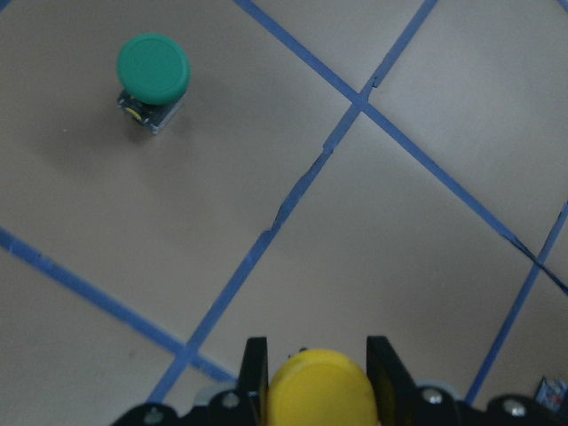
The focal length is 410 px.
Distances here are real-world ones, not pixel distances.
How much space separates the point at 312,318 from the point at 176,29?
9.53 inches

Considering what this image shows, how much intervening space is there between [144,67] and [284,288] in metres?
0.19

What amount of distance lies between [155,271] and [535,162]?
367mm

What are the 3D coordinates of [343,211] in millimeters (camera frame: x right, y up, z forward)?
(47, 1, 340)

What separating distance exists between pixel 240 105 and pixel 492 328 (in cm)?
30.4

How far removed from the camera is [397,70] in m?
0.36

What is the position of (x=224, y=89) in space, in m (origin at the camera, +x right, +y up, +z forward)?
(-0.047, 0.093, 0.311)

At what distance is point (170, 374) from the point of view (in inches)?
11.64

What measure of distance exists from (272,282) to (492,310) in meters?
0.22

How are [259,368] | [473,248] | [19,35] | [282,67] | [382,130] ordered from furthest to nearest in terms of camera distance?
[473,248], [382,130], [282,67], [19,35], [259,368]

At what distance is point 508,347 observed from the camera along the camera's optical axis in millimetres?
390

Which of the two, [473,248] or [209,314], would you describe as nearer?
[209,314]

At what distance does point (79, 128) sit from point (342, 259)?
218mm

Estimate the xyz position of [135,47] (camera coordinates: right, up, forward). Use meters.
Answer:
(-0.080, 0.088, 0.218)

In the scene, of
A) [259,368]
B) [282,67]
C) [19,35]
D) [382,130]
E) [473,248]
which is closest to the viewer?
[259,368]

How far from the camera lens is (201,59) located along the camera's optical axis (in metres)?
0.31

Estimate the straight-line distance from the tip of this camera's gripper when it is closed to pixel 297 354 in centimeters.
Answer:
1.1

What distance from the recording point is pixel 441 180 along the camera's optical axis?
0.37 meters

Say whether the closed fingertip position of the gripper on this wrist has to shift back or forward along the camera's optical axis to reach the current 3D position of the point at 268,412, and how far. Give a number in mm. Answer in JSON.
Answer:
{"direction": "back", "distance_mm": 23}

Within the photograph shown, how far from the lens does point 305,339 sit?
0.33m

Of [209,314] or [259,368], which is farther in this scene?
[209,314]

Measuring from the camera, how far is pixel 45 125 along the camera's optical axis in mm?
274

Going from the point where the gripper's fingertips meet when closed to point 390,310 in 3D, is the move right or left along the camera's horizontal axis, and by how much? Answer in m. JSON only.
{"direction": "right", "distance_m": 0.078}

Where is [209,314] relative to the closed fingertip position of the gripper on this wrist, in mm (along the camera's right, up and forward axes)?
(-68, -17, 145)

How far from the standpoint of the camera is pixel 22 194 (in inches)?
10.61

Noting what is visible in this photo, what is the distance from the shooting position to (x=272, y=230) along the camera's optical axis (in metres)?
0.32

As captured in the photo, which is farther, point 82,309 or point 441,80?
point 441,80
